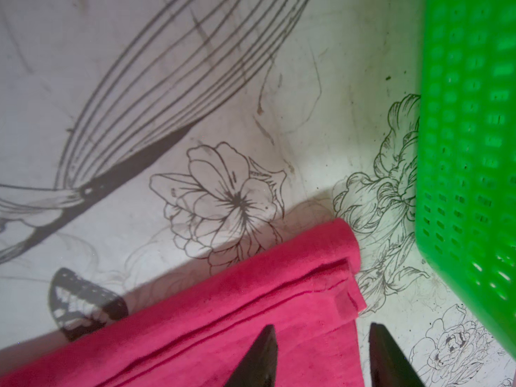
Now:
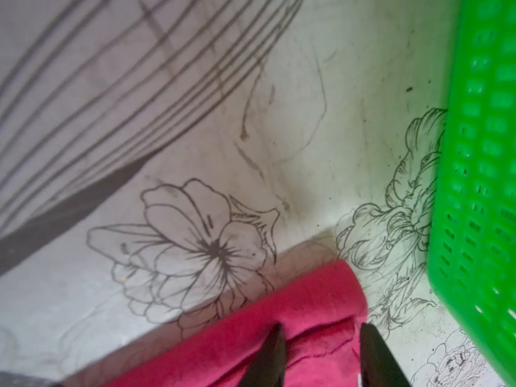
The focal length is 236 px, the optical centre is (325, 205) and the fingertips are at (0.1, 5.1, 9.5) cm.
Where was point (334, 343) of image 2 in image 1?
[332, 280]
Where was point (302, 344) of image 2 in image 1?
[306, 282]
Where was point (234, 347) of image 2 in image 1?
[252, 280]
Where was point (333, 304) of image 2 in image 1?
[332, 246]
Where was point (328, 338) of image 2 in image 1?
[327, 276]
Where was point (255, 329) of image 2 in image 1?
[268, 268]
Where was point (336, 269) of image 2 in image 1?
[333, 223]
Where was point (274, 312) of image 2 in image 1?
[284, 255]
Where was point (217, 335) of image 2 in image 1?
[238, 271]
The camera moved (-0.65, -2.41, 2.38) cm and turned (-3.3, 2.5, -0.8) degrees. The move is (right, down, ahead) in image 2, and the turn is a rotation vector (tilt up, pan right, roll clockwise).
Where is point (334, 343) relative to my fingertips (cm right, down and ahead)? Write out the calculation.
Match in image 1: (332, 280)
Lens distortion: small
With the camera's turn undone = (332, 280) rotated by (3.3, -2.5, 0.8) degrees = (321, 265)
Shift in y = 265 - 343 = -78 px
Pixels from centre = 265 - 205 = 60 px
Depth = (focal length * move down - pixels from centre * move ahead) / shift = (236 * (-2.41) - 60 * 2.38) / (-78) = (-568.76 - 142.8) / (-78) = -711.56 / (-78) = 9.1 cm
Right of the camera: about 0.4 cm
Down from the camera: about 5.0 cm
From the fingertips = (right, down, depth) - fingertips = (0.4, 5.0, 9.1) - (0.1, 5.1, 9.5) = (0.3, -0.1, -0.4) cm
Would the fingertips close on that exact spot? yes
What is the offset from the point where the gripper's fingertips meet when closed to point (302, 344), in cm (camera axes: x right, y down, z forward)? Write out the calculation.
Match in image 1: (306, 282)
Lens distortion: small
With the camera's turn undone = (306, 282) rotated by (3.3, -2.5, 0.8) degrees = (295, 267)
Shift in y = 267 - 344 = -77 px
Pixels from centre = 267 - 205 = 62 px
Depth = (focal length * move down - pixels from centre * move ahead) / shift = (236 * (-2.41) - 62 * 2.38) / (-77) = (-568.76 - 147.56) / (-77) = -716.32 / (-77) = 9.3 cm
Right of the camera: about -0.9 cm
Down from the camera: about 5.1 cm
From the fingertips = (right, down, depth) - fingertips = (-0.9, 5.1, 9.3) - (0.1, 5.1, 9.5) = (-1.0, 0.0, -0.2) cm
Would the fingertips close on that exact spot? yes
